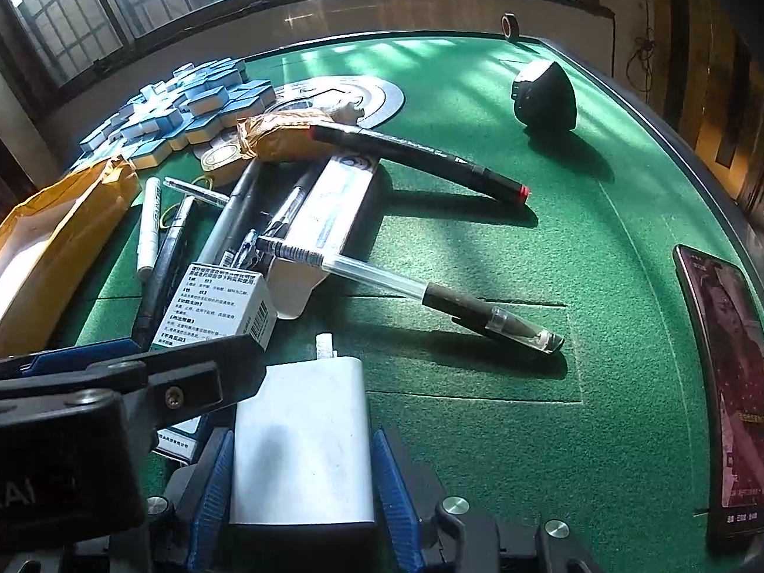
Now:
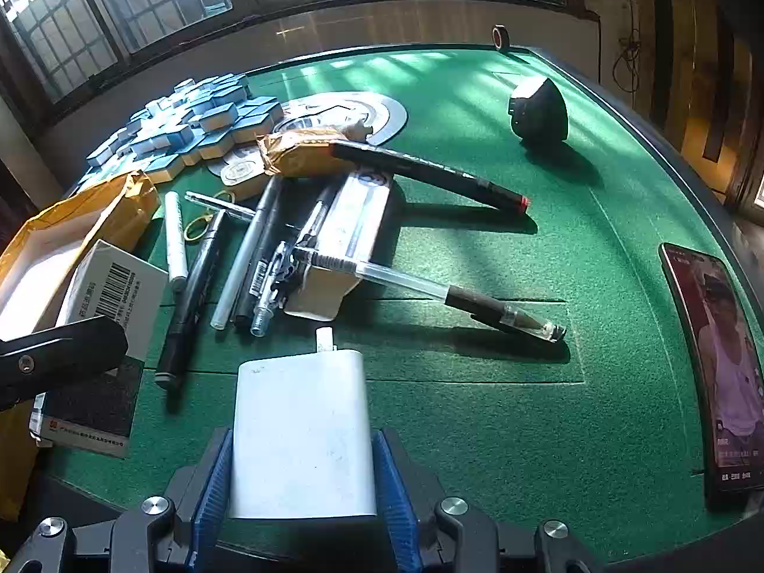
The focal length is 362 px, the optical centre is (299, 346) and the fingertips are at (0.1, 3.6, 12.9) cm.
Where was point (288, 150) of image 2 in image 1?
[268, 132]
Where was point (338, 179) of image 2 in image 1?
[319, 163]
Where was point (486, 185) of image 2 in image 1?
[481, 171]
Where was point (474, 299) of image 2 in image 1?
[456, 300]
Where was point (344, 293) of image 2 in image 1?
[310, 288]
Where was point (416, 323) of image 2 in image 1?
[390, 324]
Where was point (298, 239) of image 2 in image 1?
[267, 228]
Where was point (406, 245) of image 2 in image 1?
[388, 235]
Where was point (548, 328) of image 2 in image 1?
[543, 337]
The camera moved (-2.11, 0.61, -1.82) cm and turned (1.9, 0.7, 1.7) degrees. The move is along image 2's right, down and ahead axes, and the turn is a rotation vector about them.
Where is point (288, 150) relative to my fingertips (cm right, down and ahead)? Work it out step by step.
Same point in image 1: (268, 132)
Lens distortion: too large to triangulate
Depth ≈ 24.2 cm
Right of the camera ≈ -0.8 cm
Down from the camera ≈ -14.7 cm
Offset = (right, down, depth) - fingertips = (-0.8, -14.7, 24.2) - (0.1, 3.6, 12.9) = (-0.9, -18.3, 11.3) cm
Would closing now pinch that exact spot? no
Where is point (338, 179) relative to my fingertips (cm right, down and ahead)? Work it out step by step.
Same point in image 1: (319, 163)
Lens distortion: large, but it has little effect on this depth
Without the rotation = (319, 163) rotated by (-1.9, -0.7, -1.7) degrees = (309, 177)
Shift in x = 309 - 338 = -29 px
Pixels from centre = 309 - 299 = 10 px
Depth = (focal length × move right - pixels from centre × move ahead) / shift = (362 × (-2.11) - 10 × (-1.82)) / (-29) = (-763.82 - (-18.2)) / (-29) = -745.62 / (-29) = 25.7 cm
Right of the camera ≈ 3.0 cm
Down from the camera ≈ -12.9 cm
Offset = (right, down, depth) - fingertips = (3.0, -12.9, 25.7) - (0.1, 3.6, 12.9) = (2.9, -16.5, 12.8) cm
Would closing now pinch that exact spot? no
